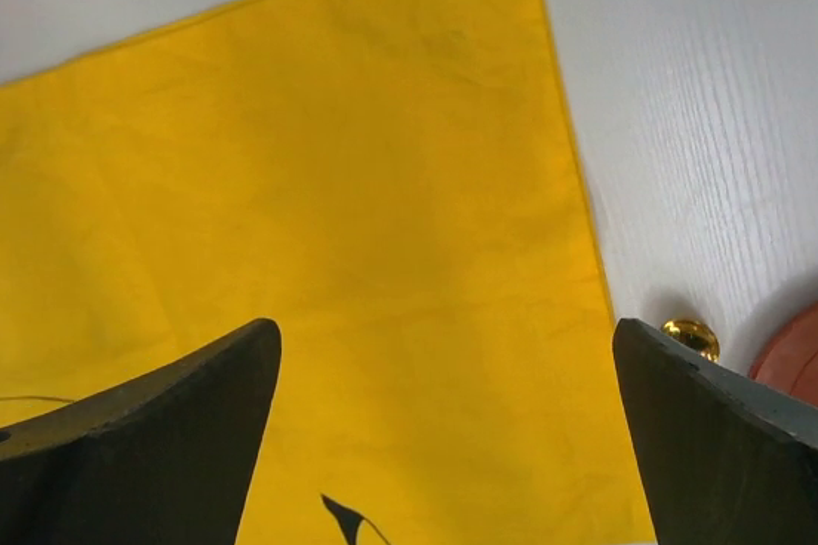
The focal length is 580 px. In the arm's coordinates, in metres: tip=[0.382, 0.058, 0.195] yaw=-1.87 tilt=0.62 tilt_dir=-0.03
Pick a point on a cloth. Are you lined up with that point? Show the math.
Cloth: pixel (311, 227)
Going straight down, the gripper lands at: (508, 196)
Error right in the image ~ -0.115 m
Error up in the image ~ -0.023 m
Image right, in the arm's axes = (cos(yaw), sin(yaw)) = (cos(-1.87), sin(-1.87)) = (-0.295, -0.956)
Image up, in the arm's axes = (-sin(yaw), cos(yaw)) = (0.956, -0.295)
Move = error right * image right + error up * image up = -0.115 * (-0.295, -0.956) + (-0.023) * (0.956, -0.295) = (0.012, 0.117) m
Goal = tip + move = (0.382, 0.058) + (0.012, 0.117) = (0.394, 0.175) m
Length of the move = sqrt(0.012**2 + 0.117**2) = 0.118 m
Lined up (within 0.02 m)? 0.118 >= 0.02, so no
